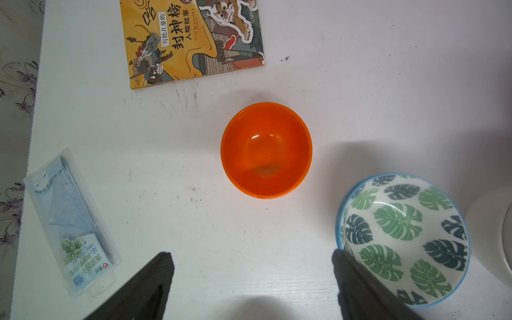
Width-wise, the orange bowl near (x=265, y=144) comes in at 110 millimetres.
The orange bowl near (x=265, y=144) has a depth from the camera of 264 millimetres.
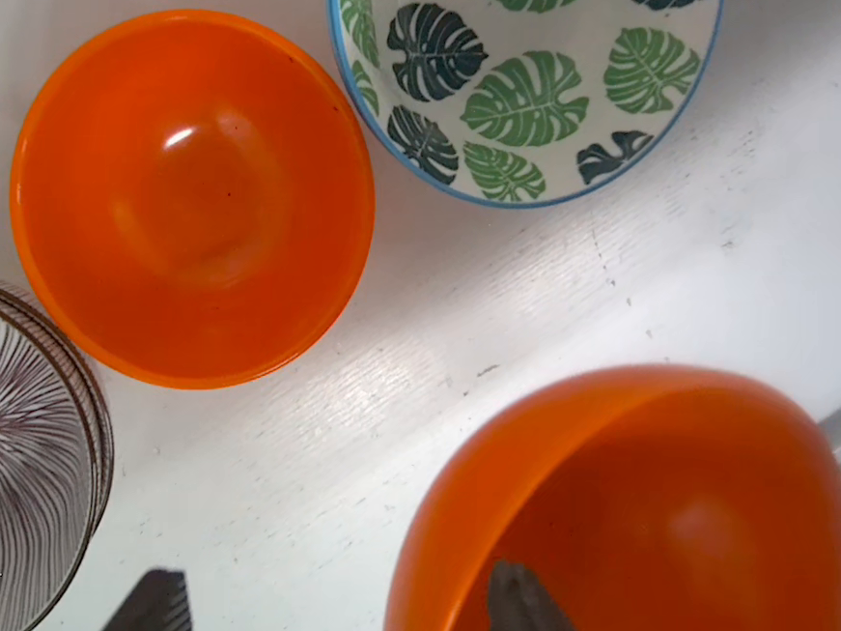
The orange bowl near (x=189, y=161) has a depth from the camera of 233 millimetres.
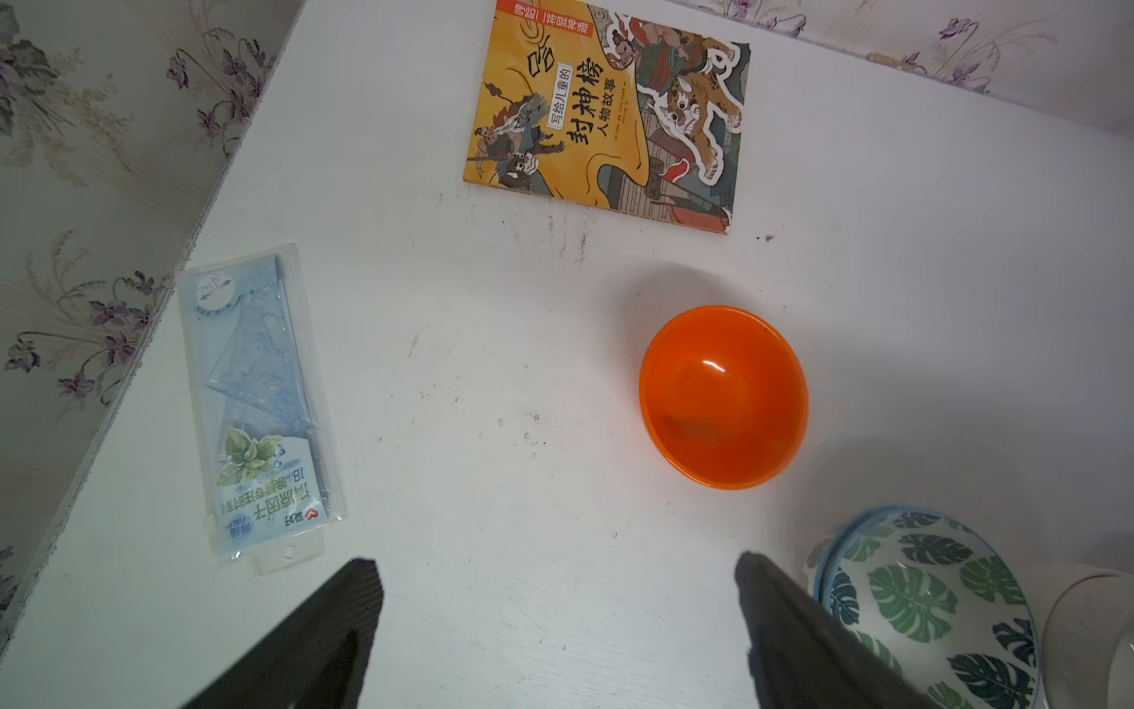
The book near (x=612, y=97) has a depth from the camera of 348 millimetres.
